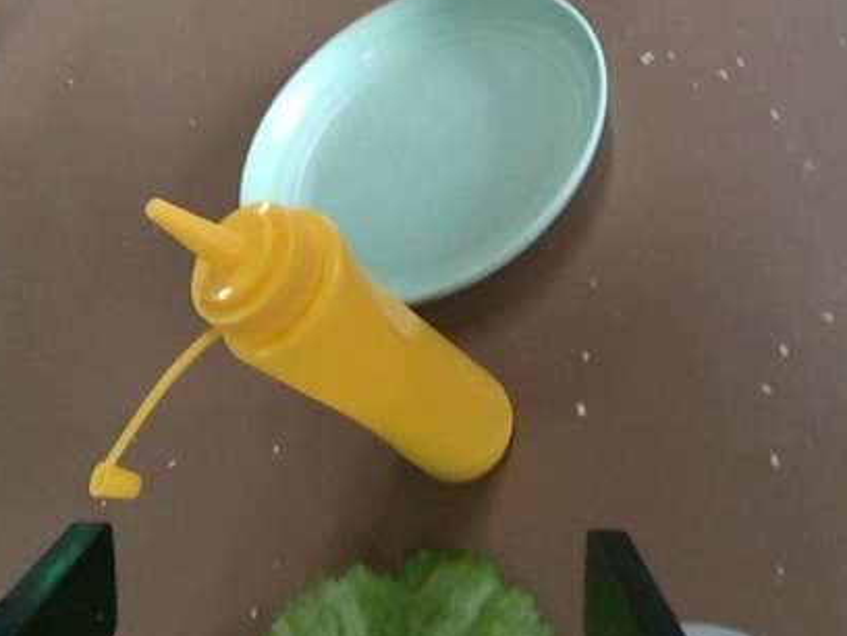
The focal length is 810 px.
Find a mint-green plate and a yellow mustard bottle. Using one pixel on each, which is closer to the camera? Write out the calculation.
Mint-green plate: pixel (439, 129), depth ~ 42.0 cm
Yellow mustard bottle: pixel (283, 289), depth ~ 21.1 cm
Depths: 21.1 < 42.0
Closer to the camera: yellow mustard bottle
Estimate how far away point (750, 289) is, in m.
0.308
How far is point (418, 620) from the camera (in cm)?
29.2
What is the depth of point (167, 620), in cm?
34.7
